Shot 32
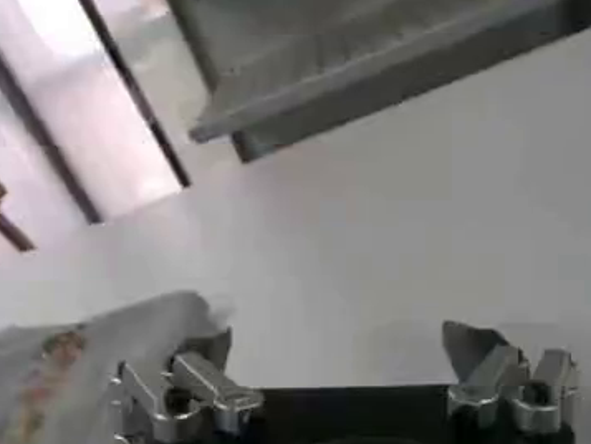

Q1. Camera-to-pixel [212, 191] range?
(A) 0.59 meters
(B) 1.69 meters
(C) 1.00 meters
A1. (A) 0.59 meters

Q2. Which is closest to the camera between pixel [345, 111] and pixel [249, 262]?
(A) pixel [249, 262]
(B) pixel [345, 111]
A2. (A) pixel [249, 262]

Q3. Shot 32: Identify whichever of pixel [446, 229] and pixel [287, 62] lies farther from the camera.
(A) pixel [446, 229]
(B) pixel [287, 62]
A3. (B) pixel [287, 62]

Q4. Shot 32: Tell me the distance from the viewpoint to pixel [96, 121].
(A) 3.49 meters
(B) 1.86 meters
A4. (B) 1.86 meters

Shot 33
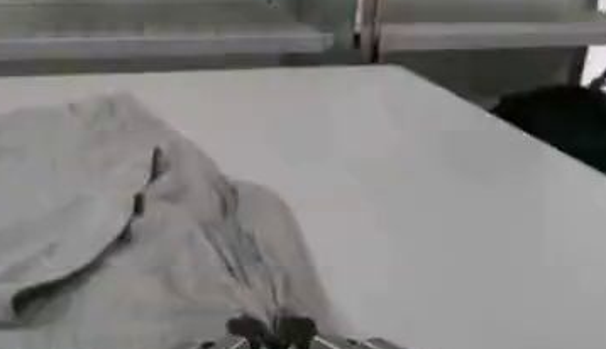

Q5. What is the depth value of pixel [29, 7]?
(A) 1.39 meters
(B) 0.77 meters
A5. (A) 1.39 meters

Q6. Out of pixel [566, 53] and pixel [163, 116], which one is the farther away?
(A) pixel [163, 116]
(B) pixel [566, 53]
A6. (B) pixel [566, 53]

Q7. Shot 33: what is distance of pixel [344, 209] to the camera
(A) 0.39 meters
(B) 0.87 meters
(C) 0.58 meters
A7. (A) 0.39 meters

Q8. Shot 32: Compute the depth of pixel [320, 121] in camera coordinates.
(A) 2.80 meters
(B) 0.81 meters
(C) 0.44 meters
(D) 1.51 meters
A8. (D) 1.51 meters

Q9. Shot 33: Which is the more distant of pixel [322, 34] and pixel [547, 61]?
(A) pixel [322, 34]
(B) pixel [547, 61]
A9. (B) pixel [547, 61]

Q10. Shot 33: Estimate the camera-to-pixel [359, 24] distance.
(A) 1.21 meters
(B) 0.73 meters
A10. (A) 1.21 meters

